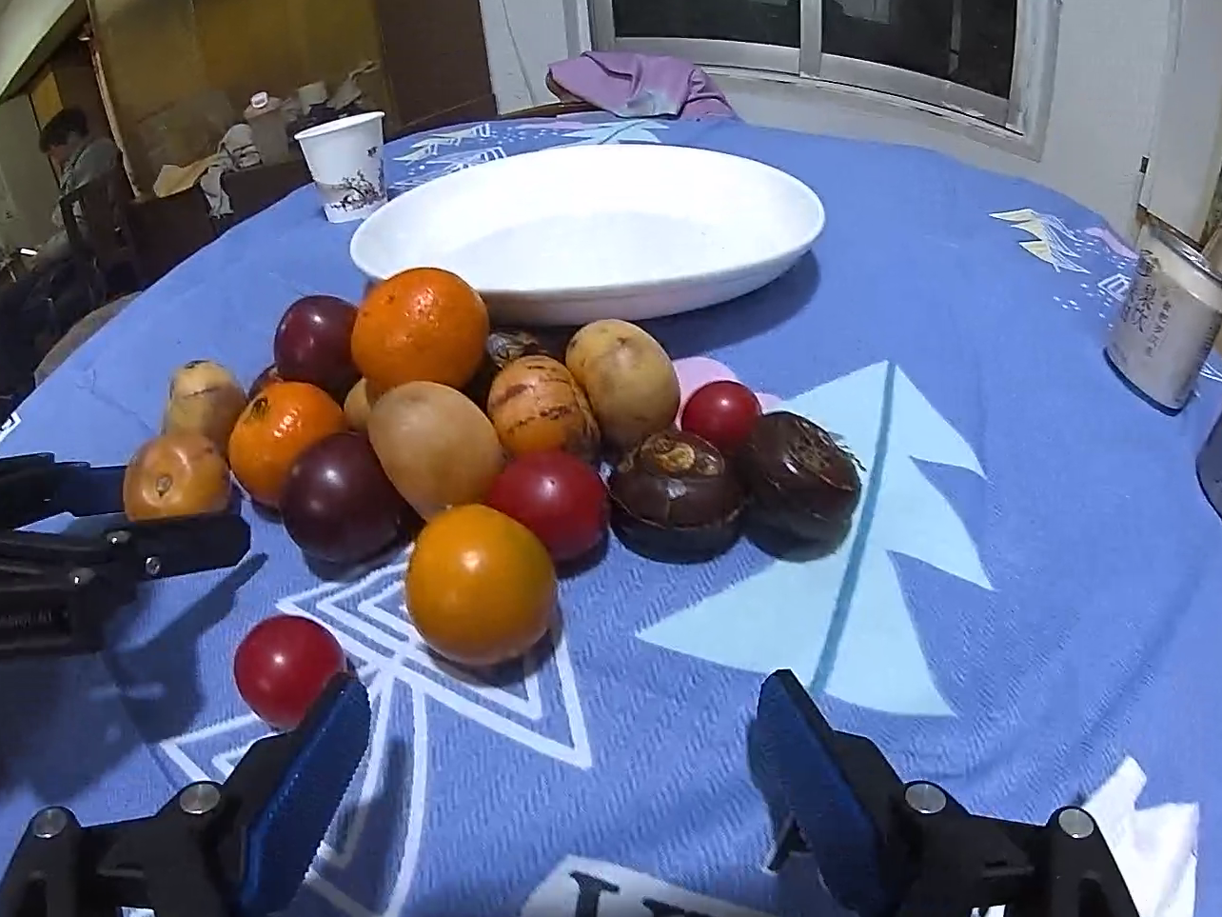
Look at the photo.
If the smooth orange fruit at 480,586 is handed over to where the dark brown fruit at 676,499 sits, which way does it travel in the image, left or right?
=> right
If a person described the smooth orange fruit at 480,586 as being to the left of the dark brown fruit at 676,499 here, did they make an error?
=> no
